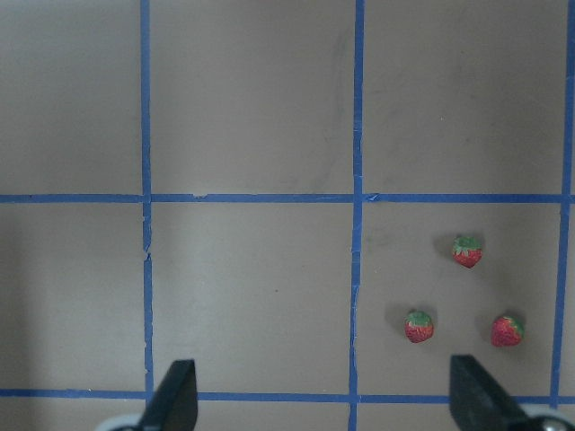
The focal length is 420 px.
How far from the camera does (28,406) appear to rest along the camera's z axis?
49.8cm

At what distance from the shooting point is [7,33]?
18.96 inches

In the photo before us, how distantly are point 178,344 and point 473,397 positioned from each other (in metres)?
0.420

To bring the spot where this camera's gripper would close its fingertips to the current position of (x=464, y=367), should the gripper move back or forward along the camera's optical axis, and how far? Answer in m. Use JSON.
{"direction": "back", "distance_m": 0.026}

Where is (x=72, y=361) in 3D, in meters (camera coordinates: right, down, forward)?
(-0.258, 0.172, 0.495)

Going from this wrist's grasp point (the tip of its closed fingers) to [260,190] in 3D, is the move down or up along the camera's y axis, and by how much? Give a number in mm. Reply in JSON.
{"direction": "up", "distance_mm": 88}

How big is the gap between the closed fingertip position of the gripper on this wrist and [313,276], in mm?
325

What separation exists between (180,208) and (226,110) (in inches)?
4.94

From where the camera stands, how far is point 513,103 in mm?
470

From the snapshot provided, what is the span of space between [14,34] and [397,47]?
1.452 feet

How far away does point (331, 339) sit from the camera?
488 mm

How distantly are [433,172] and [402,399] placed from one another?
0.877ft

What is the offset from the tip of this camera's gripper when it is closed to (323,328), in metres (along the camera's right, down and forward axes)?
(0.029, 0.072, 0.327)

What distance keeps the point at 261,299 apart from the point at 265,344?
0.175 feet

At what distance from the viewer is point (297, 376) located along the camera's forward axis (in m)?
0.490

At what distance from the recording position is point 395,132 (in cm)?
47.5

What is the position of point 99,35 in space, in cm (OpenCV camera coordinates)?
(-21.8, -21.0, 47.9)

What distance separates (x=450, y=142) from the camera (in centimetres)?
47.4

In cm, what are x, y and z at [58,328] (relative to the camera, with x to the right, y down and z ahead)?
(-27.3, 13.2, 49.4)

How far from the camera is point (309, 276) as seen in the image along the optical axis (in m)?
0.485

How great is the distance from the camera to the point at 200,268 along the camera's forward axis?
488 millimetres

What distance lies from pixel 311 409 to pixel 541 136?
41.2cm
